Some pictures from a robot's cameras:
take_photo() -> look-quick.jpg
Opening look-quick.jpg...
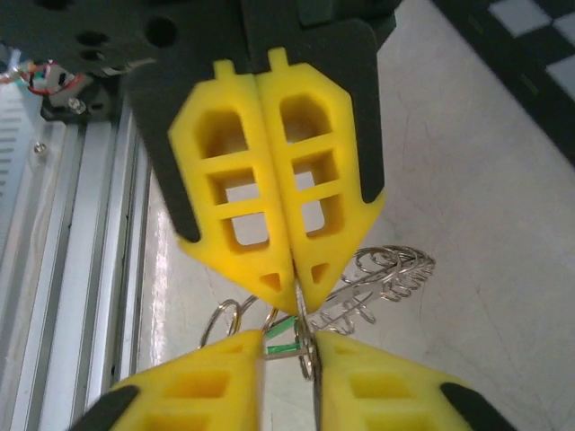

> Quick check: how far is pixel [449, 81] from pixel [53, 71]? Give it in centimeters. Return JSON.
{"value_cm": 38.0}
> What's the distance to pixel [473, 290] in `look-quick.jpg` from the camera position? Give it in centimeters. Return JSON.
{"value_cm": 26.5}
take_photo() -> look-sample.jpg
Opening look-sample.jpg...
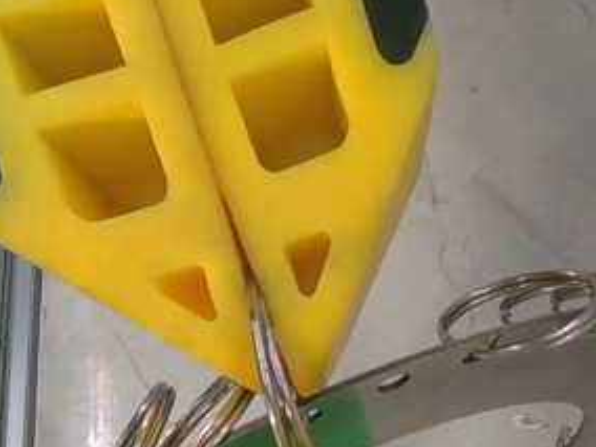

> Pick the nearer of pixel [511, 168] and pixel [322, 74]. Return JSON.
{"value": "pixel [322, 74]"}
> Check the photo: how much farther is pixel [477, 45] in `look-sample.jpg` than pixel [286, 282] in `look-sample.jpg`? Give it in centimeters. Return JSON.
{"value_cm": 25.8}
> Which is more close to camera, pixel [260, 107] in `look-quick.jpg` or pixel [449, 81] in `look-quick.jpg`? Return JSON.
{"value": "pixel [260, 107] in `look-quick.jpg`"}
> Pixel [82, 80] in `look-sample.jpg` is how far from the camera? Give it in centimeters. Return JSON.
{"value_cm": 8.2}
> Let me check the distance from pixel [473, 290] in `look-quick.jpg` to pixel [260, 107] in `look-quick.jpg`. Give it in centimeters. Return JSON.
{"value_cm": 25.4}
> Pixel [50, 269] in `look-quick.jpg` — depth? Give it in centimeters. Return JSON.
{"value_cm": 27.3}
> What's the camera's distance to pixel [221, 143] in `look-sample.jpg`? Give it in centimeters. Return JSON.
{"value_cm": 8.3}
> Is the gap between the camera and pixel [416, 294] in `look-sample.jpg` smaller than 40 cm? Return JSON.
{"value": true}
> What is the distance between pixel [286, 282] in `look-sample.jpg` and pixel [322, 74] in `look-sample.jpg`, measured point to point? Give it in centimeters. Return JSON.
{"value_cm": 2.1}
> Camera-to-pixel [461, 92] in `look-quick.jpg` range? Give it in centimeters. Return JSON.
{"value_cm": 33.4}
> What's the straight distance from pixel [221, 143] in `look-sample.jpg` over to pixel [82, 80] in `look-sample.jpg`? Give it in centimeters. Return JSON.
{"value_cm": 1.5}
